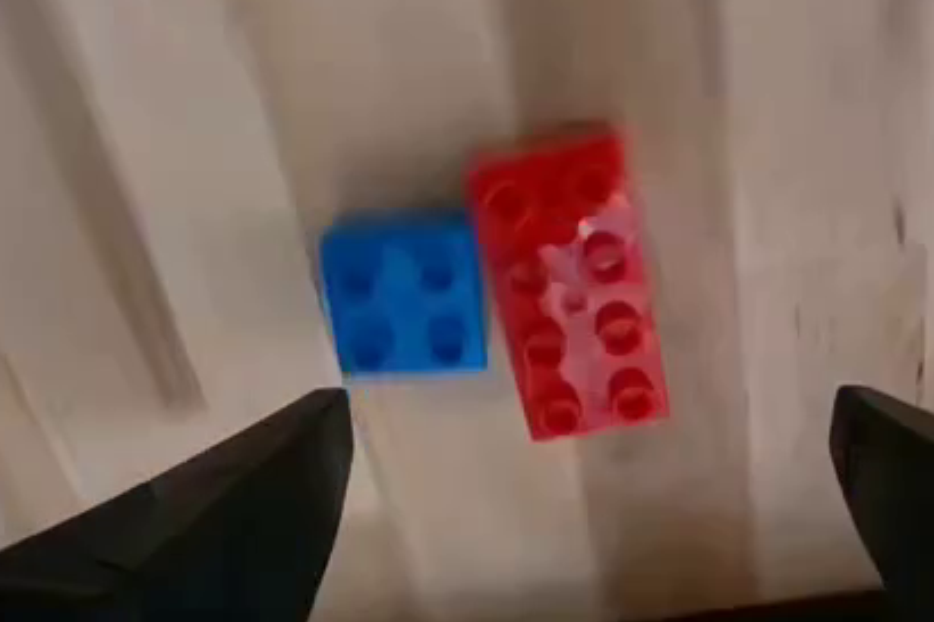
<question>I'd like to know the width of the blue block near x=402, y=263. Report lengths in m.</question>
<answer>0.033</answer>
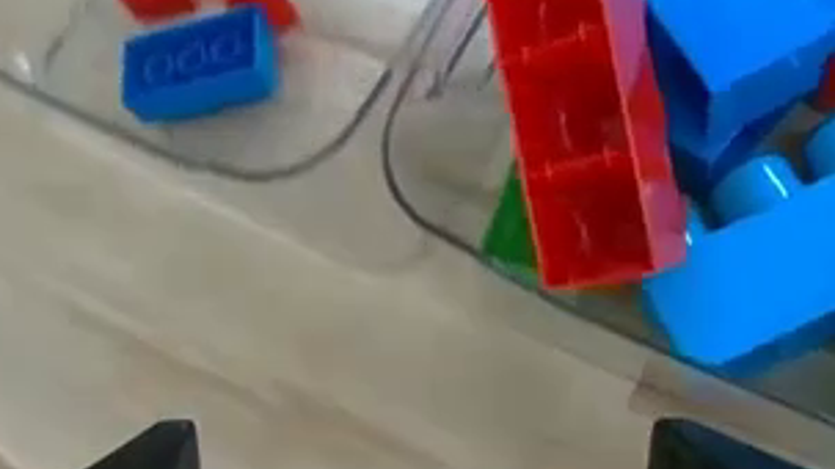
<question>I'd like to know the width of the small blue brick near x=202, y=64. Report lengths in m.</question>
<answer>0.040</answer>
